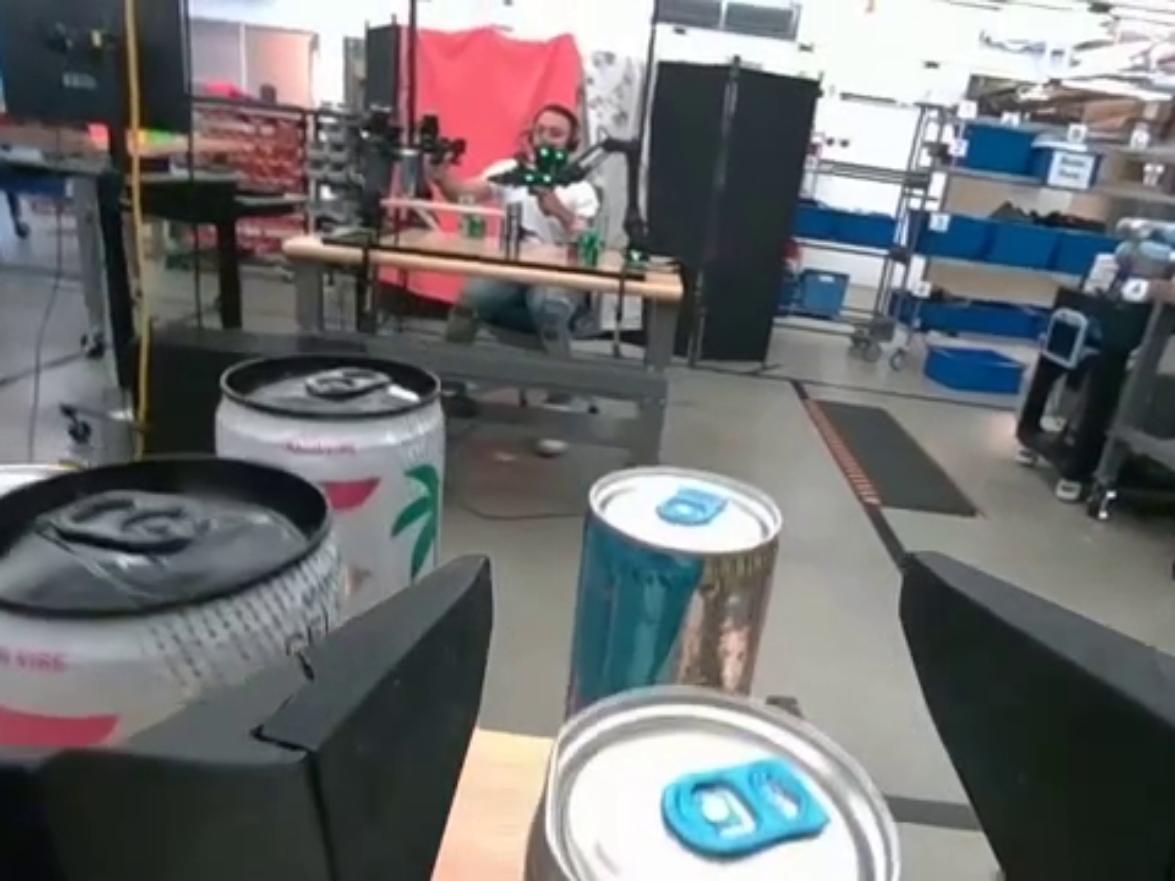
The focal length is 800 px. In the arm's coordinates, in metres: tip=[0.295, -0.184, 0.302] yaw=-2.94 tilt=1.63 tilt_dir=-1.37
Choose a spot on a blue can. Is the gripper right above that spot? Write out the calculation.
Blue can: pixel (713, 801)
Spot straight below the gripper: (682, 782)
Error right in the image ≈ 0.004 m
Error up in the image ≈ -0.002 m
Image right, in the arm's axes = (cos(yaw), sin(yaw)) = (cos(-2.94), sin(-2.94)) = (-0.980, -0.200)
Image up, in the arm's axes = (-sin(yaw), cos(yaw)) = (0.200, -0.980)
Move = error right · image right + error up · image up = 0.004 · (-0.980, -0.200) + (-0.002) · (0.200, -0.980) = (-0.004, 0.001) m
Target = tip + move = (0.295, -0.184) + (-0.004, 0.001) = (0.291, -0.183) m
Distance to move = √((-0.004)² + 0.001²) = 0.004 m
Lined up (within 0.02 m)? 0.004 < 0.02, so yes
